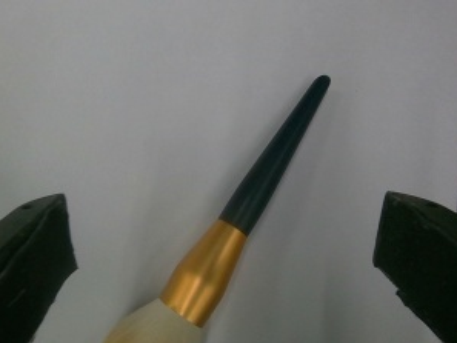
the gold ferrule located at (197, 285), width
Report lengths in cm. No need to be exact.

2

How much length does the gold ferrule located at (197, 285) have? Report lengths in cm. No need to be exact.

4

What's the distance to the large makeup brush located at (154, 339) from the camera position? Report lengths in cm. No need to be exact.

13

